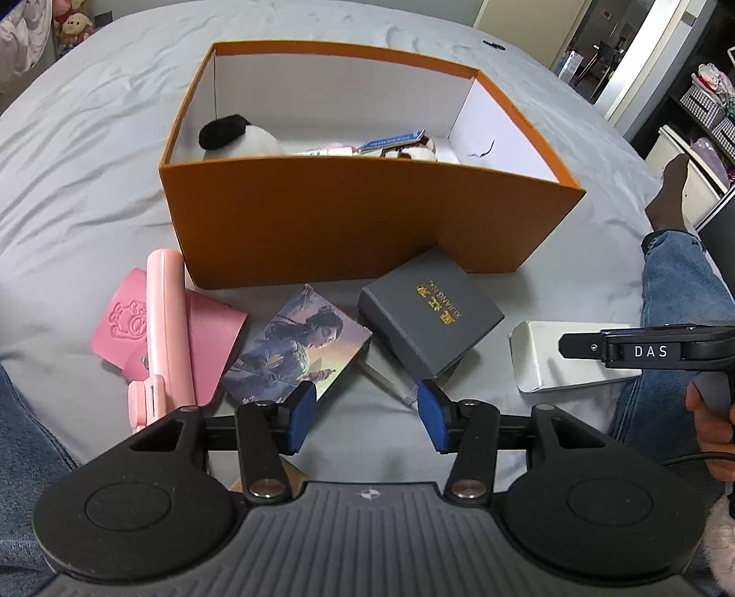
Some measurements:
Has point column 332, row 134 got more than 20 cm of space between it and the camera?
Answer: yes
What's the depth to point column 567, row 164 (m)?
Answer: 0.499 m.
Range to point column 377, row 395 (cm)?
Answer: 23.3 cm.
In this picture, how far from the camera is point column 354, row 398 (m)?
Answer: Roughly 0.228 m.
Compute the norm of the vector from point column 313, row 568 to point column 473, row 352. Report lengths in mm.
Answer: It's about 242 mm.
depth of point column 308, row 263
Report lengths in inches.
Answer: Roughly 9.5 in.
